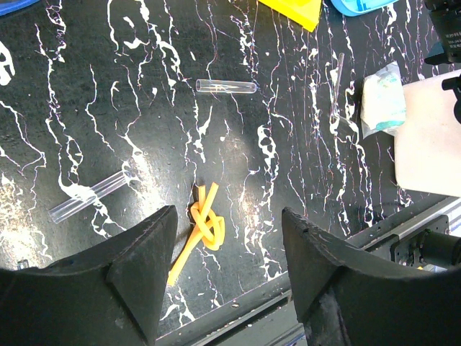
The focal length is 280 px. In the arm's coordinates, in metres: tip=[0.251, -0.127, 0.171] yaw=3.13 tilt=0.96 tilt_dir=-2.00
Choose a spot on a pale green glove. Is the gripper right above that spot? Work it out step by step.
Pale green glove: pixel (379, 104)
Where the gripper would land: (151, 191)
Gap right in the picture ≈ 0.335 m
Gap up in the picture ≈ 0.124 m
Picture right, in the arm's axes = (cos(yaw), sin(yaw)) = (cos(3.13), sin(3.13)) = (-1.000, 0.012)
Picture up, in the arm's axes = (-sin(yaw), cos(yaw)) = (-0.012, -1.000)
Move = gap right × picture right + gap up × picture up = 0.335 × (-1.000, 0.012) + 0.124 × (-0.012, -1.000) = (-0.336, -0.120) m
New position = tip + move = (0.251, -0.127) + (-0.336, -0.120) = (-0.085, -0.247) m
Distance to move = √((-0.336)² + (-0.120)²) = 0.357 m
Lined up (within 0.02 m)? 0.357 ≥ 0.02, so no
